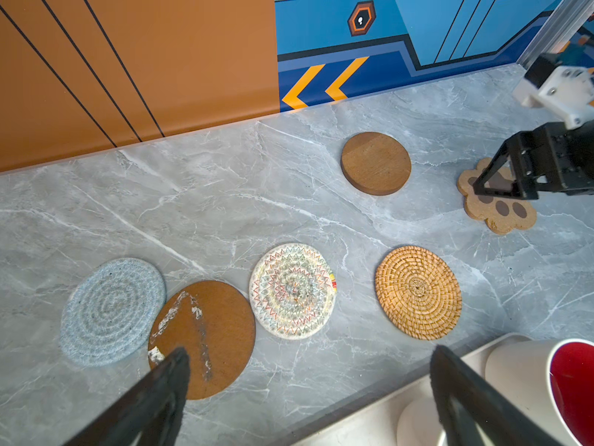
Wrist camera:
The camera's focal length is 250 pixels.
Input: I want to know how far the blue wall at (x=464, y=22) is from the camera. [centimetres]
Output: Approximately 42.8 cm.
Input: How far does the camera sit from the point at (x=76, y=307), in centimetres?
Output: 29.3 cm.
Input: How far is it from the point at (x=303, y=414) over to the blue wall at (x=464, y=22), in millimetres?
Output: Somewhere around 622 mm.
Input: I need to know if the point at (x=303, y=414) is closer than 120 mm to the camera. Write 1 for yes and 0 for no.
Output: 0
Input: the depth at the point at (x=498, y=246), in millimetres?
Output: It's roughly 334 mm from the lens.
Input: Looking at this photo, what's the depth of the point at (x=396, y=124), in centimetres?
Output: I'd estimate 43.0 cm.
